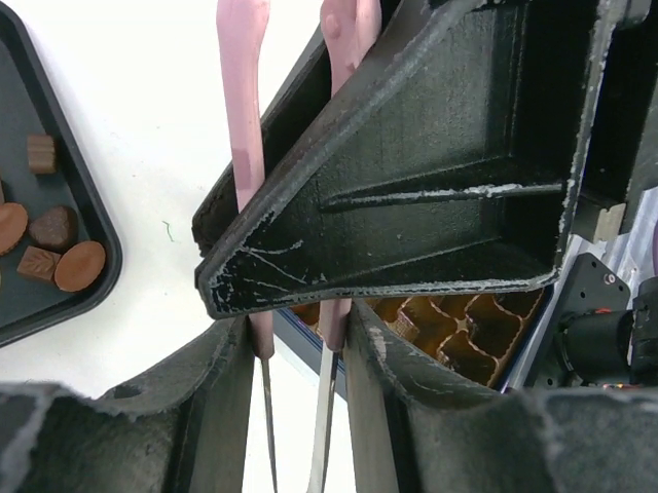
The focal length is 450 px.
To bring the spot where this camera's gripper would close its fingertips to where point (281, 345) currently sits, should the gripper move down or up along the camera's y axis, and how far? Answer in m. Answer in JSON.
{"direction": "down", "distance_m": 0.055}

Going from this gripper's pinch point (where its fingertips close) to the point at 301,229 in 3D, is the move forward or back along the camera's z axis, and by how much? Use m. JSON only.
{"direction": "back", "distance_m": 0.052}

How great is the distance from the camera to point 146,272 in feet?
1.013

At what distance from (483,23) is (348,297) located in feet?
0.208

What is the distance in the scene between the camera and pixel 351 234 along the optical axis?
10.1cm

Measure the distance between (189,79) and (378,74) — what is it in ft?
1.052

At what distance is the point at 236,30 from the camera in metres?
0.084

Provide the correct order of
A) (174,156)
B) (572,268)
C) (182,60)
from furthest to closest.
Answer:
(572,268), (182,60), (174,156)

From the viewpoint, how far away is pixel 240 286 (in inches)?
3.91

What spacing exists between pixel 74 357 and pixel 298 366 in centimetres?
15.3

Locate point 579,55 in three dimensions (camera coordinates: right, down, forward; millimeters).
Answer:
(44, -34, 81)

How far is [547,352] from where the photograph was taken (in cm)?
40.9

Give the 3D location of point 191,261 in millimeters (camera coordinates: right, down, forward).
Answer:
(-101, 11, 323)

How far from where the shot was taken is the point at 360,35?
90 millimetres

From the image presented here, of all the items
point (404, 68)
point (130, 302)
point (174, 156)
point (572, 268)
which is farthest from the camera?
point (572, 268)

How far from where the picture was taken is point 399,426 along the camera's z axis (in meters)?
0.061

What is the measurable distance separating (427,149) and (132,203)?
27.6cm

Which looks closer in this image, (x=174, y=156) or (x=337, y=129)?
(x=337, y=129)

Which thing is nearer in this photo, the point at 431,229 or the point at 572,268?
the point at 431,229

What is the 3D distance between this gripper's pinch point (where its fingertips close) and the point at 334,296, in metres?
0.045

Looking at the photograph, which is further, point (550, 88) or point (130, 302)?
point (130, 302)

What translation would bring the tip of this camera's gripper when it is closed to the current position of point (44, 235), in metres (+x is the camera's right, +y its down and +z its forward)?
(-0.173, -0.026, 0.126)

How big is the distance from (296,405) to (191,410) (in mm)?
279

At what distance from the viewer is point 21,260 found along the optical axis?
0.278 metres

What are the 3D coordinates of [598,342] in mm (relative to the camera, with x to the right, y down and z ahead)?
(227, 81, 385)

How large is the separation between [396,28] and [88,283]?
0.263 meters

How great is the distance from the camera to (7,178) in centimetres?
28.9
